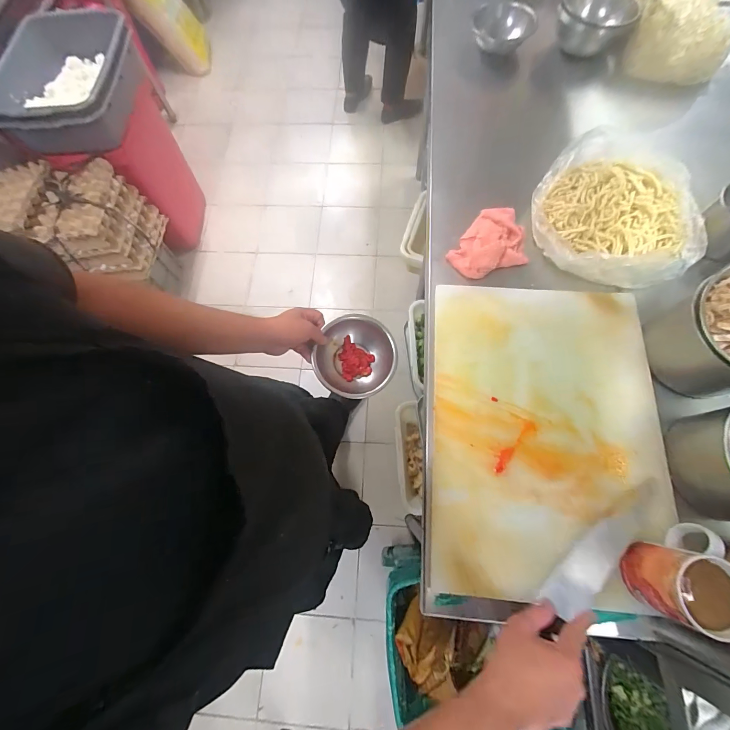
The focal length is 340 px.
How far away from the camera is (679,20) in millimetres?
745

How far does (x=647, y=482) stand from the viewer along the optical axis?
0.501m

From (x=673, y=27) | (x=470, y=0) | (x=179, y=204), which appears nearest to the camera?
(x=673, y=27)

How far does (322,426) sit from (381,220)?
4.444 ft

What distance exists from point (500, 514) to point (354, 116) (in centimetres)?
237.9

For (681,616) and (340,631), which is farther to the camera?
(340,631)

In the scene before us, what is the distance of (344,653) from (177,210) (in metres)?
2.097

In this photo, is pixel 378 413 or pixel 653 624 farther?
pixel 378 413

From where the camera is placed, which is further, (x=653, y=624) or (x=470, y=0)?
(x=470, y=0)

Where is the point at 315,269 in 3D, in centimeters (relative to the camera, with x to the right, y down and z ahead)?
(-25.4, -49.7, 173.9)

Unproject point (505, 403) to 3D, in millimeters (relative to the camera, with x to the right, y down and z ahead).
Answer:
(232, 62, 551)

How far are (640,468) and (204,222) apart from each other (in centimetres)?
201.8

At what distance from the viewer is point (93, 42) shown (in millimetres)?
1181

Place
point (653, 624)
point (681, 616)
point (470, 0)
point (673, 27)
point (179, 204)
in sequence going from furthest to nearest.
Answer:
1. point (179, 204)
2. point (470, 0)
3. point (673, 27)
4. point (653, 624)
5. point (681, 616)

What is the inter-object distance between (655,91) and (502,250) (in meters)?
0.674

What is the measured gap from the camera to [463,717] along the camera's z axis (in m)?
0.333

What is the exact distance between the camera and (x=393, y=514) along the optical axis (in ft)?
4.285

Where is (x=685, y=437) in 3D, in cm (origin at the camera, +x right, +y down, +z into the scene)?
(50.0, 11.4, 52.3)

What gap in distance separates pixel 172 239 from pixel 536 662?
205.9 cm

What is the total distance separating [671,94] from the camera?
0.810 m

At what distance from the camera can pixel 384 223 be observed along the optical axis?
1799mm

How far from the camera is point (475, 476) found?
0.512m

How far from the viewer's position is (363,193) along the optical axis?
6.187 feet
